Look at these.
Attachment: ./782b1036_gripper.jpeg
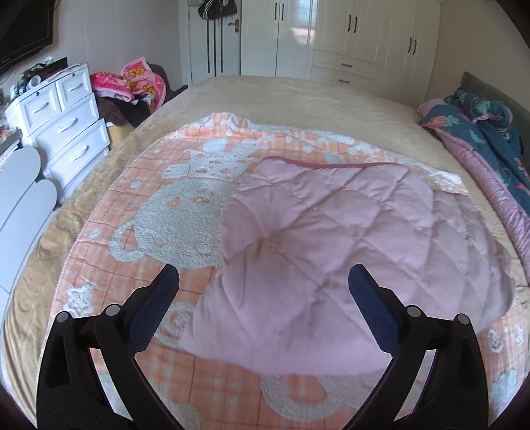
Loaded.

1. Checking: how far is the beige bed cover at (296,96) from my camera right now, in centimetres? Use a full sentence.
The camera sees the beige bed cover at (296,96) at a depth of 88.9 centimetres.
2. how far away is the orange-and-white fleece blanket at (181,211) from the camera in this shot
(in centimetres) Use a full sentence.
The orange-and-white fleece blanket at (181,211) appears at a camera distance of 33.6 centimetres.
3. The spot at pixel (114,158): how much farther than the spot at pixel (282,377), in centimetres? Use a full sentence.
Taking the spot at pixel (282,377) as the reference, the spot at pixel (114,158) is farther away by 28.3 centimetres.
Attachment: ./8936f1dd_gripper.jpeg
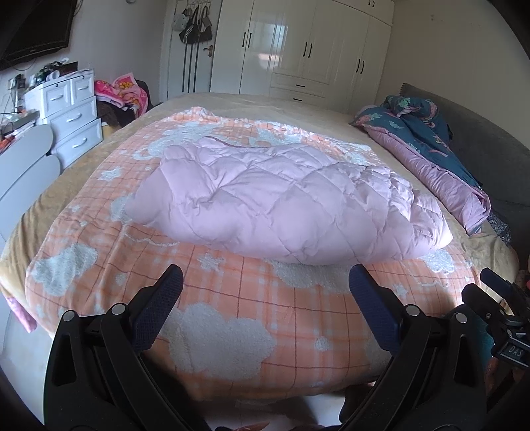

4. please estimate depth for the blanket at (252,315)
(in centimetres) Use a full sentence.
The blanket at (252,315) has a depth from the camera of 23.5 centimetres.
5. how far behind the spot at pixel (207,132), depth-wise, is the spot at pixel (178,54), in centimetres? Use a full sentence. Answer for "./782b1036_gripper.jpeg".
The spot at pixel (178,54) is farther from the camera than the spot at pixel (207,132) by 169.4 centimetres.
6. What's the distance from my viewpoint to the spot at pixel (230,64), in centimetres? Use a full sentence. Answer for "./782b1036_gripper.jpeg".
The estimated depth of the spot at pixel (230,64) from the camera is 232.1 centimetres.
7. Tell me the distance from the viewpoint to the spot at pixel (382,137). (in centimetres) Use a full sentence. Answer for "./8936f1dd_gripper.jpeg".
The scene depth at the spot at pixel (382,137) is 105.0 centimetres.
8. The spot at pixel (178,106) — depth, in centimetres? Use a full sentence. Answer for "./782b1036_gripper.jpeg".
The camera sees the spot at pixel (178,106) at a depth of 71.8 centimetres.
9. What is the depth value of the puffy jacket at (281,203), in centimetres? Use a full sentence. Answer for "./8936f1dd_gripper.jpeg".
The puffy jacket at (281,203) lies at roughly 25.5 centimetres from the camera.
